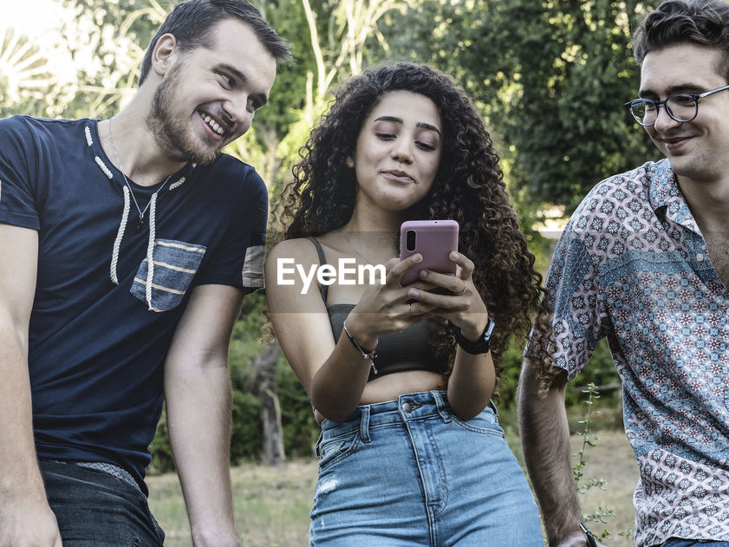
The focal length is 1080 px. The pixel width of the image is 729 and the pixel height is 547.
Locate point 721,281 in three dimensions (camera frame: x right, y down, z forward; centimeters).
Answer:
(97, 2, 288)

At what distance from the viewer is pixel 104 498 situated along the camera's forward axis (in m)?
2.79

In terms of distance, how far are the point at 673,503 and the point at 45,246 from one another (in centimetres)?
179

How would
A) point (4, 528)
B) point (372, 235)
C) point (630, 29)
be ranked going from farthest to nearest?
point (630, 29), point (372, 235), point (4, 528)

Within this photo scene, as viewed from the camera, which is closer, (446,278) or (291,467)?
(446,278)

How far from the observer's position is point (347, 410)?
2.82m

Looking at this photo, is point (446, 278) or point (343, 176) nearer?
point (446, 278)

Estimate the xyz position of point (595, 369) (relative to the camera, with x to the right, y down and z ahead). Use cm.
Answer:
(330, 138, 1533)

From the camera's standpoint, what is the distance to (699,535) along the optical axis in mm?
2659

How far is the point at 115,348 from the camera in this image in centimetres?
295

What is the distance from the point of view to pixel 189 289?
310 centimetres

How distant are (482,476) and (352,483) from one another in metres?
0.34

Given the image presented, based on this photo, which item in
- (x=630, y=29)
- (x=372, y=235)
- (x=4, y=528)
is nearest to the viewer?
(x=4, y=528)

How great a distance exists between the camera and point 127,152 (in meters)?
3.08

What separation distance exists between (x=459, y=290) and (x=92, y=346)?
1008 mm

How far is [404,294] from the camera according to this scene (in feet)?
8.58

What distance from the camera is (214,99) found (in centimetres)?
304

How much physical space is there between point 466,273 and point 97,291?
1013 mm

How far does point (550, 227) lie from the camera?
1678 cm

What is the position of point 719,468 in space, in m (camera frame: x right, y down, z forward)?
(0.91, 0.50, 2.74)

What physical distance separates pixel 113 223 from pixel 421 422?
1002 millimetres

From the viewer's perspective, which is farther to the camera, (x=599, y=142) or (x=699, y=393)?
(x=599, y=142)

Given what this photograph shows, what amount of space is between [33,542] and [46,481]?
25cm
